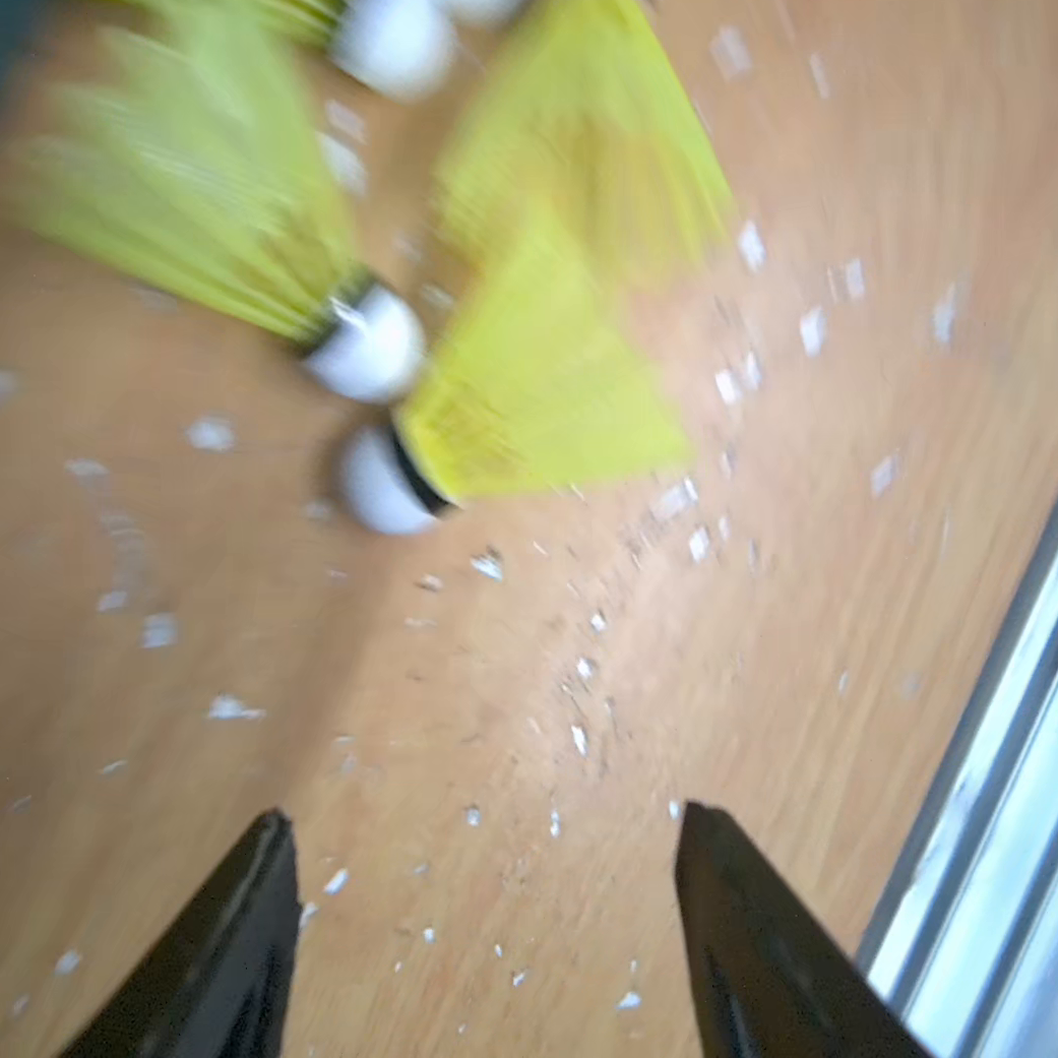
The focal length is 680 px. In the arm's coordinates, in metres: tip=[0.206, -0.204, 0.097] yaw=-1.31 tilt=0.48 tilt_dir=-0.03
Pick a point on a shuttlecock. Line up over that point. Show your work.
Shuttlecock: at (266, 263)
Going straight down, the gripper lands at: (421, 647)
Error right in the image ≈ -0.035 m
Error up in the image ≈ 0.088 m
Image right, in the arm's axes = (cos(yaw), sin(yaw)) = (cos(-1.31), sin(-1.31)) = (0.258, -0.966)
Image up, in the arm's axes = (-sin(yaw), cos(yaw)) = (0.966, 0.258)
Move = error right × image right + error up × image up = -0.035 × (0.258, -0.966) + 0.088 × (0.966, 0.258) = (0.076, 0.057) m
New position = tip + move = (0.206, -0.204) + (0.076, 0.057) = (0.282, -0.147) m
Distance to move = √(0.076² + 0.057²) = 0.095 m
Already lined up (within 0.02 m)? 0.095 ≥ 0.02, so no
